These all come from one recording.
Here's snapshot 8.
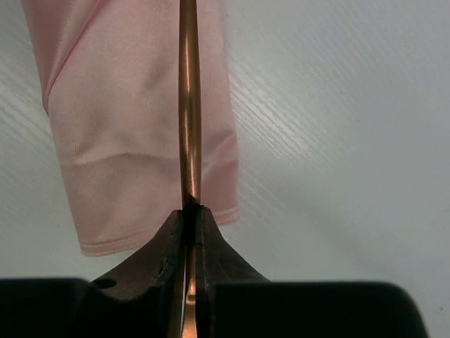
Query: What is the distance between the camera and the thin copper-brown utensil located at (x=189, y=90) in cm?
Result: 16.5 centimetres
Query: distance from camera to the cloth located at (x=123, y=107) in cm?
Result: 16.8 centimetres
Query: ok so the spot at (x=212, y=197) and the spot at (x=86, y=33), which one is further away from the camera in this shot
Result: The spot at (x=212, y=197)
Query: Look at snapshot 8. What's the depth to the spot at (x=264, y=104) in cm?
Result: 19.5 centimetres
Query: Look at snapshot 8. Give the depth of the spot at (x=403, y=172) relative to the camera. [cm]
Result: 22.9 centimetres
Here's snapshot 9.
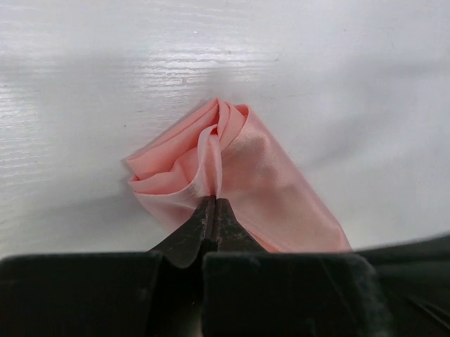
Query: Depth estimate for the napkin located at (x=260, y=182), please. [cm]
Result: 18.6 centimetres
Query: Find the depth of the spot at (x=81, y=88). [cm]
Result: 13.5 centimetres
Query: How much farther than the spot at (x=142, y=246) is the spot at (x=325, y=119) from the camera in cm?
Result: 5.0 centimetres
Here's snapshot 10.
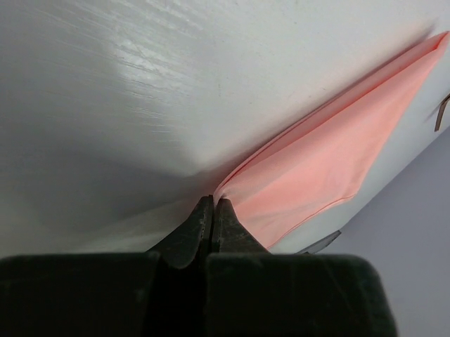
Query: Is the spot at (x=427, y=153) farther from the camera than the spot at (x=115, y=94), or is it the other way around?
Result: The spot at (x=427, y=153)
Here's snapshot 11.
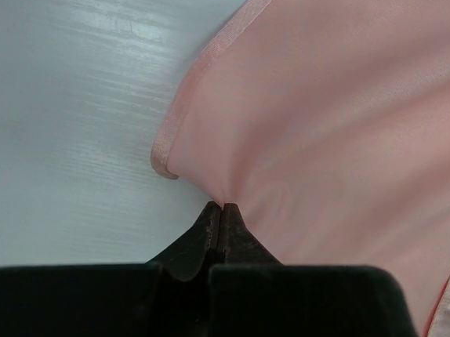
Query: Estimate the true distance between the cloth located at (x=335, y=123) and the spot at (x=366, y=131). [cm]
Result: 2.0 centimetres
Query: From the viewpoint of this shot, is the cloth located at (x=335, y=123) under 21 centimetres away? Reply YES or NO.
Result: YES
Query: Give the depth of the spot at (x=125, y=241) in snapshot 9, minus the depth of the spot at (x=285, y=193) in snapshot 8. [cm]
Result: -5.3 centimetres
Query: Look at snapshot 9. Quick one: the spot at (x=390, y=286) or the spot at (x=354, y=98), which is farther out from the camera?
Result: The spot at (x=354, y=98)
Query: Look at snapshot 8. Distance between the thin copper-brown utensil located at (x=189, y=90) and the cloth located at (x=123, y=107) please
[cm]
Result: 3.4 centimetres
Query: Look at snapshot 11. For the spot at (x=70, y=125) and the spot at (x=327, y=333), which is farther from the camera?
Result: The spot at (x=70, y=125)
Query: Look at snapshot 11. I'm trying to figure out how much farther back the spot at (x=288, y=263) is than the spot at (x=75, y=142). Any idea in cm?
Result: 3.4 centimetres
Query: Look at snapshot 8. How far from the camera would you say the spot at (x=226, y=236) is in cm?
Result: 21.5 centimetres
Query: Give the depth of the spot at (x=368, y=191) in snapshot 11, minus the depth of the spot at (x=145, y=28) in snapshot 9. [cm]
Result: 3.5 centimetres
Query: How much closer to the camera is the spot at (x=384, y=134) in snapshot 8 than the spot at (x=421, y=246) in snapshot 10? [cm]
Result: 48.3 centimetres
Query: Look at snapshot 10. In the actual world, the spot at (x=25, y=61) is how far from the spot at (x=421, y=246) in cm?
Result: 86.8 centimetres
